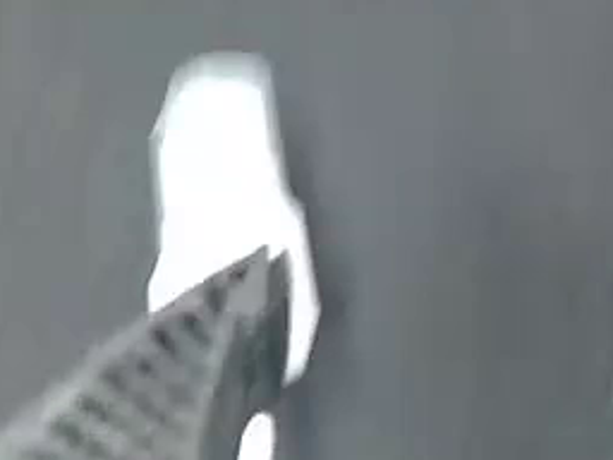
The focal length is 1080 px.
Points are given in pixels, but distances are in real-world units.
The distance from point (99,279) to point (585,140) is 0.09 m.
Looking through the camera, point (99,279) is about 0.19 m away.
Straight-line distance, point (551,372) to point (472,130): 0.04 m.
